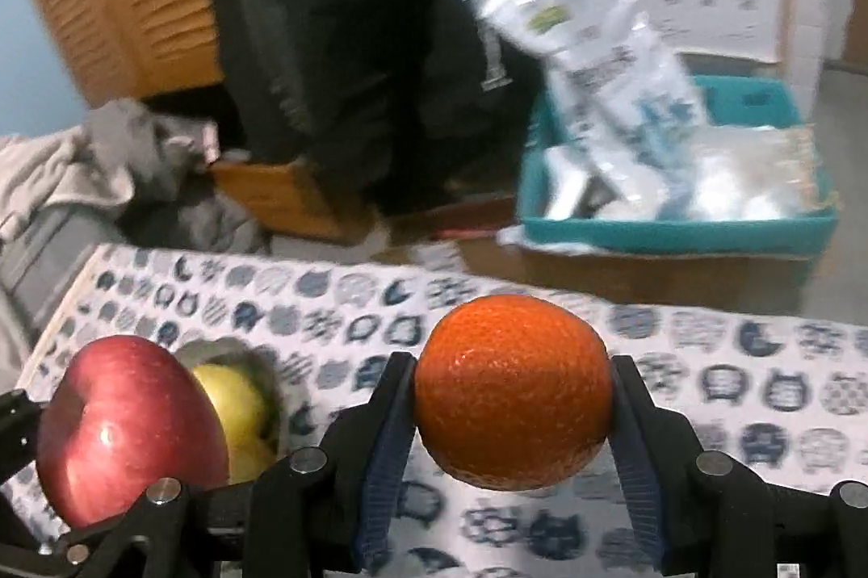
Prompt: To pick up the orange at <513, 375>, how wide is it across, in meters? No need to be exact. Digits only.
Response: 0.04

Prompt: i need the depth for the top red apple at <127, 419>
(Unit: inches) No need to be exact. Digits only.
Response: 4

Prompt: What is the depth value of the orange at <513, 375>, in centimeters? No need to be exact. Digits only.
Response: 10

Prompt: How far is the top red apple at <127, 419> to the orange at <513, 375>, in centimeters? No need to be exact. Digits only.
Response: 11

